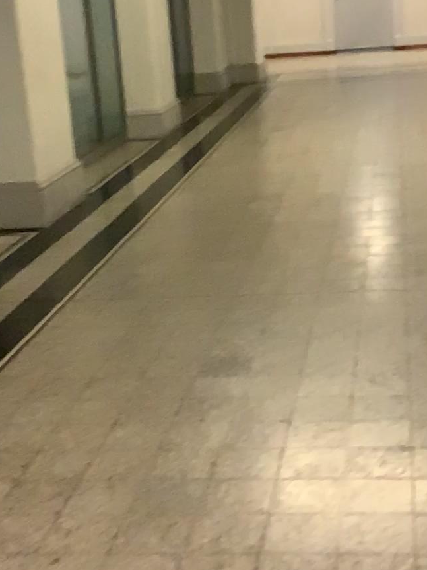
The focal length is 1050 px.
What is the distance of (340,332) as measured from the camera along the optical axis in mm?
4306

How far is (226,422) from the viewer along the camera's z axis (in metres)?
3.57

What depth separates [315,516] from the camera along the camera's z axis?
293cm

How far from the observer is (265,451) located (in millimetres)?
3330

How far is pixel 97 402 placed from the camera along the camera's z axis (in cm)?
383

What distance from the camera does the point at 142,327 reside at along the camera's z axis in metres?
4.58
